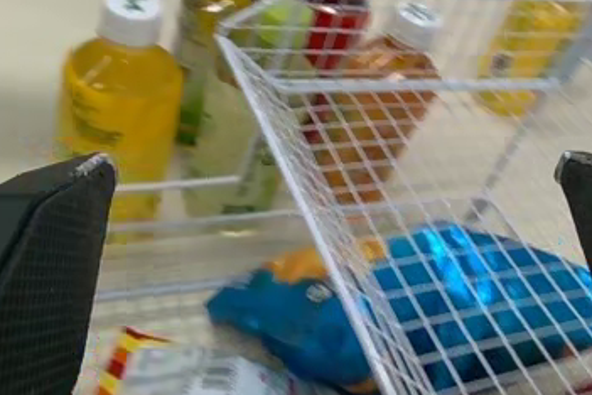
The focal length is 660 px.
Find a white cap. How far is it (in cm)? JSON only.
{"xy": [129, 21], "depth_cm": 31.1}
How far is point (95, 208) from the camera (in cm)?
9.2
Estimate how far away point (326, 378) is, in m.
0.291
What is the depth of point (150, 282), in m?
0.379
